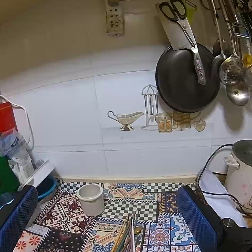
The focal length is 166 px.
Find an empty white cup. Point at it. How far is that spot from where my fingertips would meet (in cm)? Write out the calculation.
Where the fingertips would meet: at (107, 186), depth ≈ 12.9 cm
Empty white cup: at (91, 199), depth ≈ 51.5 cm
Ahead = object depth - fingertip depth = 51.5 - 12.9 = 38.6 cm
Right of the fingertips ≈ -4.7 cm
Down from the fingertips ≈ 15.4 cm
Straight-line distance = √(ahead² + right² + down²) = √(38.6² + (-4.7)² + 15.4²) = 41.8 cm
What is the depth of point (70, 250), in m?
0.413
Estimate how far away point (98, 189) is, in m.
0.570
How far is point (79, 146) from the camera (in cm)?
68.6
